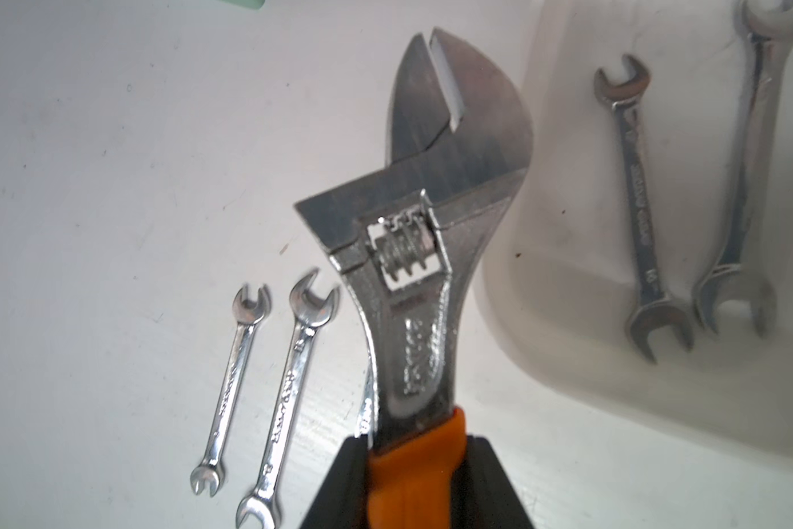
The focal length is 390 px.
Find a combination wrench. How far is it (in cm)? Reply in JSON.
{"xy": [736, 278], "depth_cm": 19.0}
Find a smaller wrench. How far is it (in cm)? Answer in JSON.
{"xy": [313, 309], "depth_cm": 23.3}
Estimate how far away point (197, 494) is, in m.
0.237
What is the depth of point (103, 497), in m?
0.251
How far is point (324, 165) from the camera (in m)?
0.243
